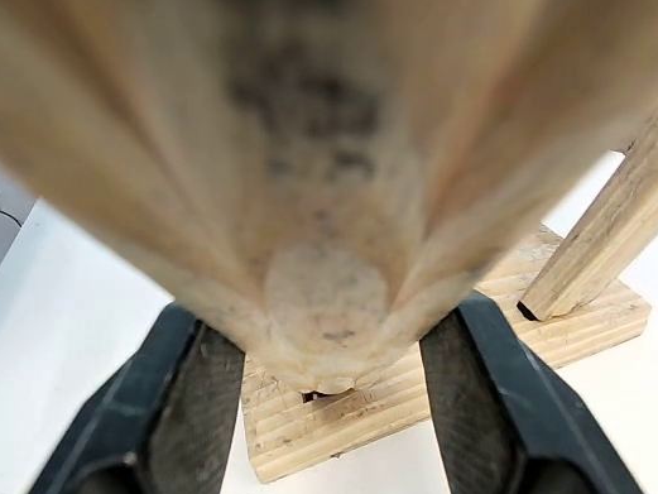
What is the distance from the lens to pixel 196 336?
0.213ft

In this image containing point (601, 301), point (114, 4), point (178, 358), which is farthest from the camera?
point (601, 301)

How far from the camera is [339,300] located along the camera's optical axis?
61 millimetres

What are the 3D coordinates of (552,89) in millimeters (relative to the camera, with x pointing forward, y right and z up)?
(44, 25, 17)

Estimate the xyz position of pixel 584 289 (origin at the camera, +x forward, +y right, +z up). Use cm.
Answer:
(20.4, 13.5, -2.3)

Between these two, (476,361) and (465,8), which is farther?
(476,361)

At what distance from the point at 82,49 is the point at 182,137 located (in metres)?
0.012

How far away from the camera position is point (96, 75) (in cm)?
4.2

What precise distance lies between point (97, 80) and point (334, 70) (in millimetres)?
26

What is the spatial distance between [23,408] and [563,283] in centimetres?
34.2

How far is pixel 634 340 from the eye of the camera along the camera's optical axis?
9.04 inches

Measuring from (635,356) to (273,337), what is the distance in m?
0.246

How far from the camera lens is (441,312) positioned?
7.1 centimetres

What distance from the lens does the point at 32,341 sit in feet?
0.971

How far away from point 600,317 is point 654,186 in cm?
10.3

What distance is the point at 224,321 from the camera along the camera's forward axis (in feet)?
0.221

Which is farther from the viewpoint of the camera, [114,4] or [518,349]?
[518,349]

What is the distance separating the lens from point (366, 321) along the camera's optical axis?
67mm

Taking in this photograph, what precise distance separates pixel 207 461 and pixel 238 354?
0.021 metres

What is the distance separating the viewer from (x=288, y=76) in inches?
1.58

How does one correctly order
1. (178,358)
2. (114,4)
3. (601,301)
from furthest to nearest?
(601,301)
(178,358)
(114,4)

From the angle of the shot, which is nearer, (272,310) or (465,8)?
(465,8)

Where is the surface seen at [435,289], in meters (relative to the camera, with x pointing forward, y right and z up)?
(0.063, 0.018, -0.007)
